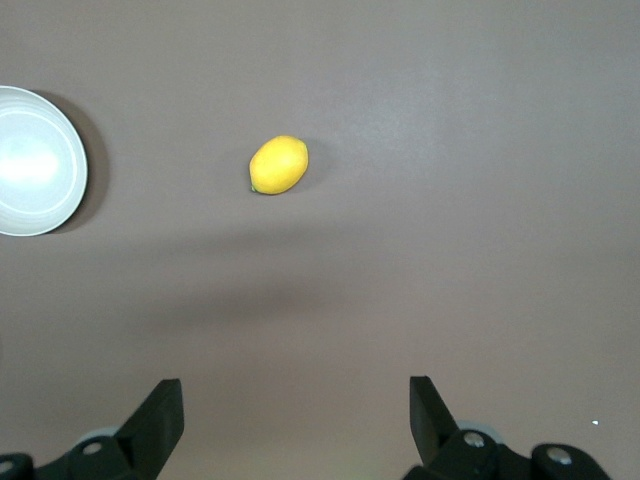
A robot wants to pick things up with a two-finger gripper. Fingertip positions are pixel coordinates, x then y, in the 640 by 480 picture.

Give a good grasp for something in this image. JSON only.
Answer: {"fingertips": [[274, 199], [285, 130]]}

